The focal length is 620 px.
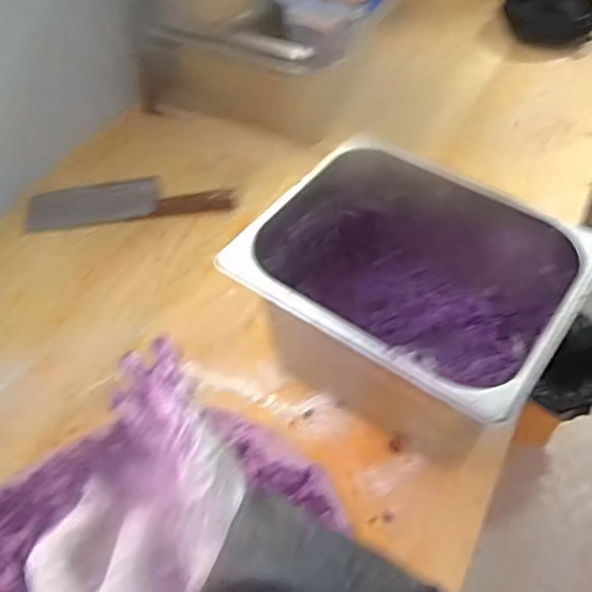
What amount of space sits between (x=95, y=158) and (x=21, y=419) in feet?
1.508

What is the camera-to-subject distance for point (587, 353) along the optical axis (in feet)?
4.282

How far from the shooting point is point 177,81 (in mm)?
1062

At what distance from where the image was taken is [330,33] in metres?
0.927

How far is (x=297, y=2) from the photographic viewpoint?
0.903 meters

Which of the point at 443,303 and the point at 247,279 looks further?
the point at 443,303

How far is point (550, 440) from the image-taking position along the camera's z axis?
4.636 ft

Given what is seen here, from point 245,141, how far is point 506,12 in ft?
2.025

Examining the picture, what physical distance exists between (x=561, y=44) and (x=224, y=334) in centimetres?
89.8

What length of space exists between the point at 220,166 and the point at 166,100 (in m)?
0.211

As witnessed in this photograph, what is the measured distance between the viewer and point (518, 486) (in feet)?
4.427

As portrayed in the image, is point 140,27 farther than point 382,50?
No

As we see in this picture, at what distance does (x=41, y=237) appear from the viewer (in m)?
0.890

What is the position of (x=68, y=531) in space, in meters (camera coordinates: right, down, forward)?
(-0.133, 0.138, 0.367)

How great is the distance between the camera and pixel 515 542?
1.277 meters

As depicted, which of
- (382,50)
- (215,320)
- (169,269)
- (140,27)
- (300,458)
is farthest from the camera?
(382,50)

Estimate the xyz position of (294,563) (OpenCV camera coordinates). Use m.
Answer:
(-0.001, 0.142, 0.329)

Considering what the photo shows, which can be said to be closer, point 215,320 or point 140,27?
point 215,320

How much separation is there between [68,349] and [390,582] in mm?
558

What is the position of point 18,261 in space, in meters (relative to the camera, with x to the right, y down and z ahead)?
(-0.380, -0.048, 0.859)

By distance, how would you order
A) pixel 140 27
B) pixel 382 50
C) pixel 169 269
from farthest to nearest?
pixel 382 50, pixel 140 27, pixel 169 269

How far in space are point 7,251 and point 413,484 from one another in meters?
0.630

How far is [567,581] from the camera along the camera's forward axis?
4.169 feet
